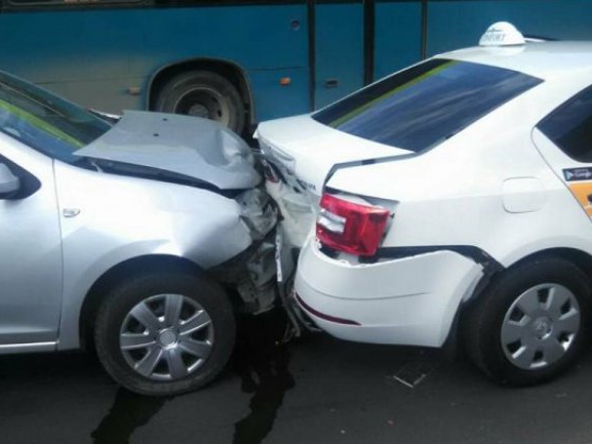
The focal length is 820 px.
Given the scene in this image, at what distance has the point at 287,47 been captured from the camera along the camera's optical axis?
8.35m

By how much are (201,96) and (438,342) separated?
535 centimetres

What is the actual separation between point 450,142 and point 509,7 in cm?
591

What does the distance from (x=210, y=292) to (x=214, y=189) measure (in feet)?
1.66

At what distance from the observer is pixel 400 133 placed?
4.00 metres

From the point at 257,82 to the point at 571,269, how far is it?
16.7ft

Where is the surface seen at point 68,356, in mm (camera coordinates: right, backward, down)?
(-1235, -4464, 729)

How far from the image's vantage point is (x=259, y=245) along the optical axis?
13.5ft

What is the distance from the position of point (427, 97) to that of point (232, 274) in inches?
53.1

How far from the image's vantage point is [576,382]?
4.07 m

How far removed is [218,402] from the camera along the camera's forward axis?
395 centimetres

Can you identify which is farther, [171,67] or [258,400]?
[171,67]

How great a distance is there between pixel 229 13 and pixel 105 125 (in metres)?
3.64

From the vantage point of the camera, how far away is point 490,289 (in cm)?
372

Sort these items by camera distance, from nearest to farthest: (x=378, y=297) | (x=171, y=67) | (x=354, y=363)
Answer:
(x=378, y=297), (x=354, y=363), (x=171, y=67)

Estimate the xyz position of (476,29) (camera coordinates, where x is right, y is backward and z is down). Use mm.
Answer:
(1963, -8919, -2096)

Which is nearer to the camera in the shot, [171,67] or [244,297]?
[244,297]

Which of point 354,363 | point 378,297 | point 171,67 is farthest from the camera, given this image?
point 171,67

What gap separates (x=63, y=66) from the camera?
7712 millimetres

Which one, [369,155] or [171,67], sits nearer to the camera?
[369,155]

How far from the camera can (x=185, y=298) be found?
12.6ft

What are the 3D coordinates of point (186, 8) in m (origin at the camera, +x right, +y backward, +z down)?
(-1.06, -7.97, -2.07)

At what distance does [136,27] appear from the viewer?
784 cm
